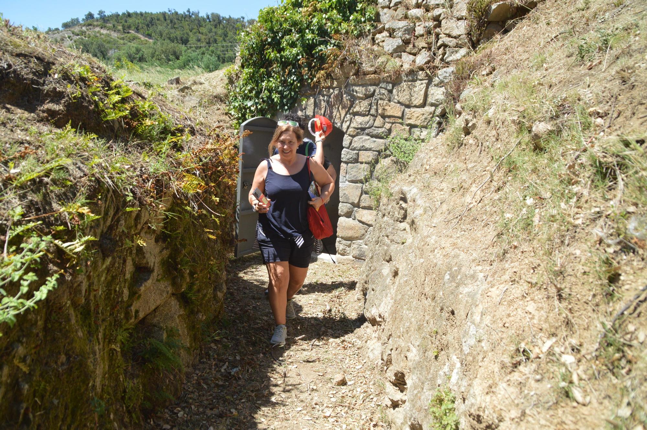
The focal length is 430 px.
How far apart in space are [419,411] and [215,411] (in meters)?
1.40

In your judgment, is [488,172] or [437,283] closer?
[437,283]

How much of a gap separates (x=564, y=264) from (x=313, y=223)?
2202 millimetres

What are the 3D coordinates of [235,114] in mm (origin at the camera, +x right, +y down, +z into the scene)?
(-1482, -1677, 7234)

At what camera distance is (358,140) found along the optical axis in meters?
6.38

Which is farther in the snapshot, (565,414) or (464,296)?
(464,296)

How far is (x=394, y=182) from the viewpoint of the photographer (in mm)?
5051

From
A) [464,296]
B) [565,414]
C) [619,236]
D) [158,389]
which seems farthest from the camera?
[158,389]

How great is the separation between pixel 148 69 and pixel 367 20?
233 inches

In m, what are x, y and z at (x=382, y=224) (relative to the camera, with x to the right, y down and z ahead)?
(0.64, 0.10, 4.66)

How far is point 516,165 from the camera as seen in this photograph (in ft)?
9.46

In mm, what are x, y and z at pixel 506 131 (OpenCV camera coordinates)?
(1384, -634, 3262)

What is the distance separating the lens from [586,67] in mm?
3033

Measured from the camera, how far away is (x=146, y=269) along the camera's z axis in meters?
2.71

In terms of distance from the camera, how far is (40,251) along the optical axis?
1.73 meters

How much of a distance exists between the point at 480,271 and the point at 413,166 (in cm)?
282

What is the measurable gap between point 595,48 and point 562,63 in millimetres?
255

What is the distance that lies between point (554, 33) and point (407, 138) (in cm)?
222

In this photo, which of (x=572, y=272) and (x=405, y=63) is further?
(x=405, y=63)

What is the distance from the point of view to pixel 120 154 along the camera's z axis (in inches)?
104

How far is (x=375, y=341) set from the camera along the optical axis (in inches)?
144

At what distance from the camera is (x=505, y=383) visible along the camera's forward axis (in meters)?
1.75

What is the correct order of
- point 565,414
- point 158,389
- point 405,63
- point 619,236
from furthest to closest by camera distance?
point 405,63
point 158,389
point 619,236
point 565,414
